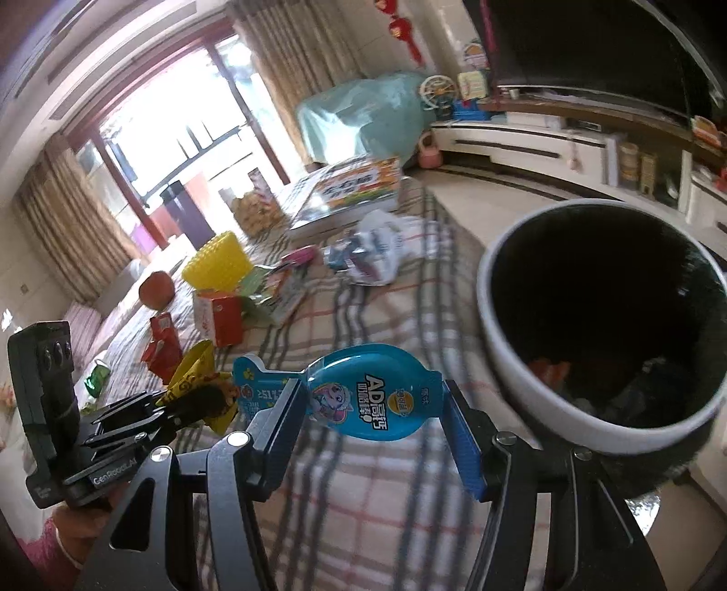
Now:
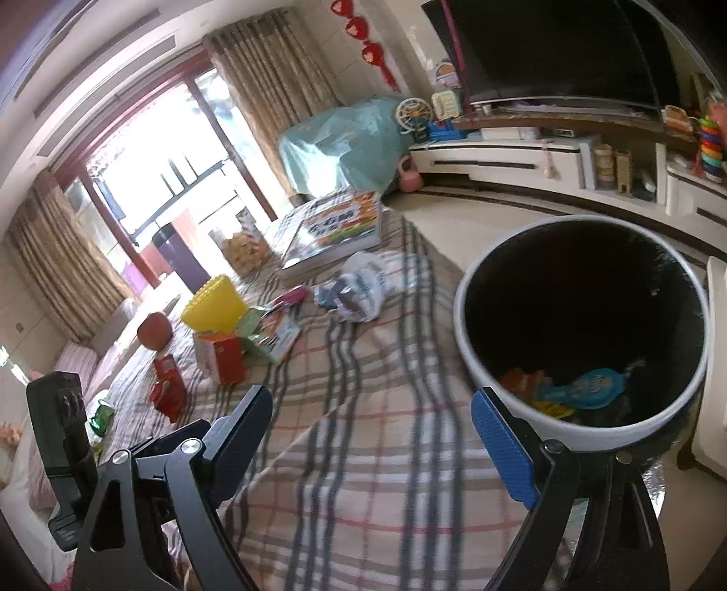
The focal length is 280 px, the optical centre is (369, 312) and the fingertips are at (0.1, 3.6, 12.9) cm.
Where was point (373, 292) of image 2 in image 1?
[390, 253]
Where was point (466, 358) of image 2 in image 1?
[489, 334]
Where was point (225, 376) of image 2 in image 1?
[222, 337]
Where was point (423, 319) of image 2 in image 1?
[443, 288]
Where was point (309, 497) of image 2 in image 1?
[300, 477]
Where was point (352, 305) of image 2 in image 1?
[365, 267]
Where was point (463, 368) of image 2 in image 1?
[483, 346]
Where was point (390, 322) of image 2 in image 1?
[405, 288]
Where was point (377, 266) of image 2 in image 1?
[396, 227]
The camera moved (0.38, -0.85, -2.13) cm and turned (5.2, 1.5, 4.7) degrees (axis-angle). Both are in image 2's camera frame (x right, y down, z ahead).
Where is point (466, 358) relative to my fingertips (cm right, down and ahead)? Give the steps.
In image 1: (489, 334)
Lens distortion: too large to triangulate
Depth by eye ≈ 16.0 cm
Right of the camera ≈ 5.8 cm
Down from the camera ≈ 2.7 cm
From the fingertips = (right, down, depth) - fingertips = (5.8, 2.7, 16.0) - (0.1, 3.6, 12.9) = (5.7, -0.9, 3.1) cm
Between the fingers? no
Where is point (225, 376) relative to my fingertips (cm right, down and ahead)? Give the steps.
In image 1: (222, 337)
Lens distortion: too large to triangulate
Depth by eye ≈ 26.3 cm
Right of the camera ≈ -15.2 cm
Down from the camera ≈ 6.7 cm
From the fingertips = (right, down, depth) - fingertips = (-15.2, 6.7, 26.3) - (0.1, 3.6, 12.9) = (-15.3, 3.1, 13.4) cm
Between the fingers? no
